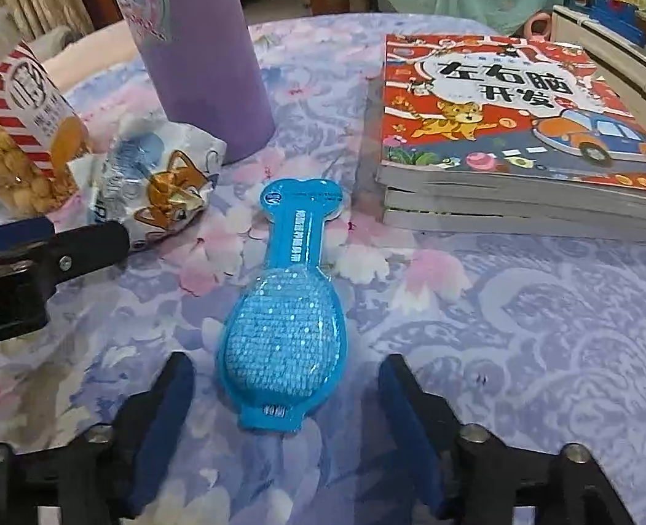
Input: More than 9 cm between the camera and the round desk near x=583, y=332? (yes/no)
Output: yes
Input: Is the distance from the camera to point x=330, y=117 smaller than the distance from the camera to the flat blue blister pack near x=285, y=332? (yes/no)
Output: no
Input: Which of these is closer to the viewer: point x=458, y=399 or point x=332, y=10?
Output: point x=458, y=399
